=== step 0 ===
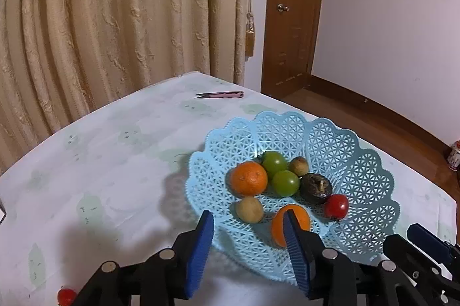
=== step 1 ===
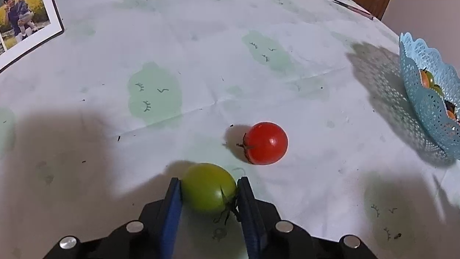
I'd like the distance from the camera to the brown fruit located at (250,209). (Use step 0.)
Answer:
Around 19.1 cm.
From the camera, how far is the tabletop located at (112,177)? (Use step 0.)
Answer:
Its depth is about 24.2 cm.
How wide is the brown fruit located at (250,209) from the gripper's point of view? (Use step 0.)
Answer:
That'd be about 2.6 cm.
